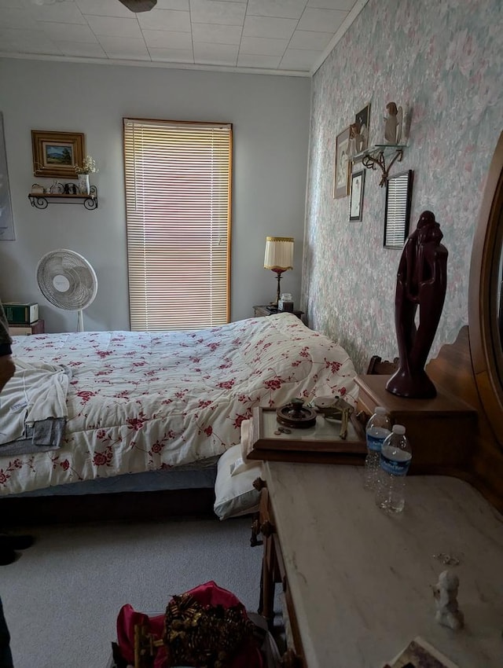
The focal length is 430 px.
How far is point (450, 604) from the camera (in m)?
0.668
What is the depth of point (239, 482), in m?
1.556
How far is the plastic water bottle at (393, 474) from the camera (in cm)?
98.9
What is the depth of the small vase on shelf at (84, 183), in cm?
360.0
